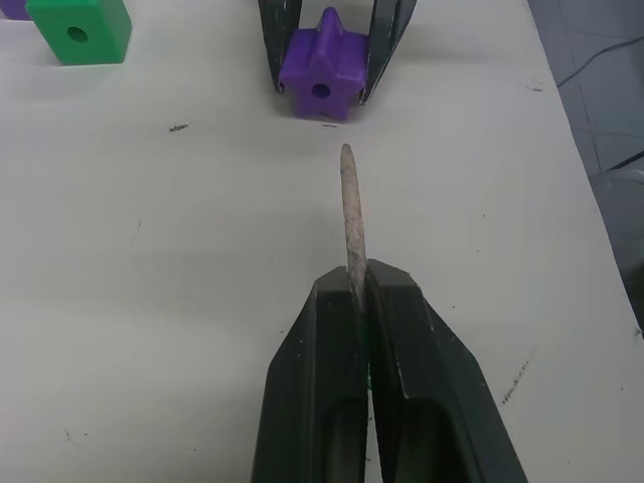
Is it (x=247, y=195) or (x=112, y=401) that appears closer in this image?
(x=112, y=401)

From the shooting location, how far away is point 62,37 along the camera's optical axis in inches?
6.55

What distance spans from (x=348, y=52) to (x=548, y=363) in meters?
0.130

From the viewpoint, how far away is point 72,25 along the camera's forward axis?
16.3 centimetres

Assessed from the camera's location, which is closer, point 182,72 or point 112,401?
point 112,401

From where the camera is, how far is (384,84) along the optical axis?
0.581 ft

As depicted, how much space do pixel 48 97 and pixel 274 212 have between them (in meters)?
0.117

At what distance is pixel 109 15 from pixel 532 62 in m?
0.193

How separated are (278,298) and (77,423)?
6.5cm

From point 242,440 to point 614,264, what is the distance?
135 millimetres

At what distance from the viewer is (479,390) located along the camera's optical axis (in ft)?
0.204

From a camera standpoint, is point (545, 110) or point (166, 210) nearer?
point (166, 210)

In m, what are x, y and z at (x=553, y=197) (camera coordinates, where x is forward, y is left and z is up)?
(0.149, -0.088, 0.016)

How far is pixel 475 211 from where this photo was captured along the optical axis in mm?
145

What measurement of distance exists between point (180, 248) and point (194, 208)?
0.016 meters

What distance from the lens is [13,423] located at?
0.353ft

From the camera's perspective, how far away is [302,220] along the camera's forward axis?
0.140m

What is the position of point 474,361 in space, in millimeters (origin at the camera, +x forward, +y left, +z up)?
(67, -26, -21)

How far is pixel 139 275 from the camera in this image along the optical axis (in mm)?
129

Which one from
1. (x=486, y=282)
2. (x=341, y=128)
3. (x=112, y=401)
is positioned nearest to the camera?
(x=112, y=401)

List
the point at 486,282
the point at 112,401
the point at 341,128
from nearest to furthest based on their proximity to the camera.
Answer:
the point at 112,401, the point at 486,282, the point at 341,128

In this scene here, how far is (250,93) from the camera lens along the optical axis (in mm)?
172

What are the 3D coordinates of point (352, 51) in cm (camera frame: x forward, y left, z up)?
(15.4, -1.2, 7.4)
